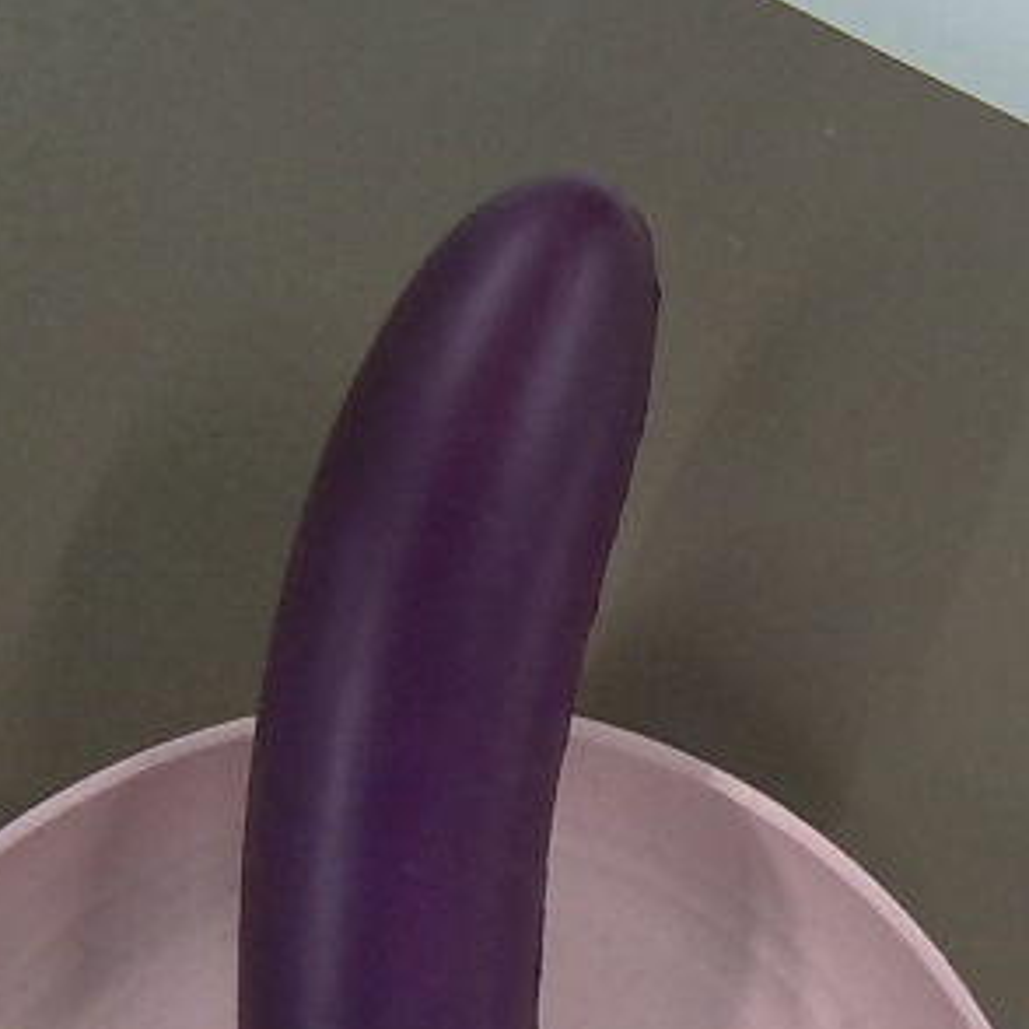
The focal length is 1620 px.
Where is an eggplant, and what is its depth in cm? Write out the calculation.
Pixel: (439, 596)
Opposite edges: (251, 791), (547, 825)
Span in pixels = √((547 − 251)² + (825 − 791)²) = 298 px
True span ≈ 3.8 cm
Depth = focal length × true span ÷ span in pixels = 1620 × 3.8 ÷ 298 = 20.7 cm
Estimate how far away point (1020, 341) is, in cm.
28.7
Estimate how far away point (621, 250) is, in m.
0.214
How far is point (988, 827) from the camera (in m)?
0.274
